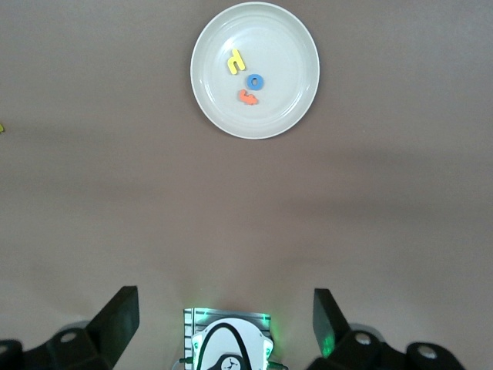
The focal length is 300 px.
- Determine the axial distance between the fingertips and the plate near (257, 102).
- 13.6 inches.
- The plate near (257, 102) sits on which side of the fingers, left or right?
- Right.
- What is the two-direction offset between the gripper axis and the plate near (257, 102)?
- Right by 1.1 inches; up by 6.3 inches.
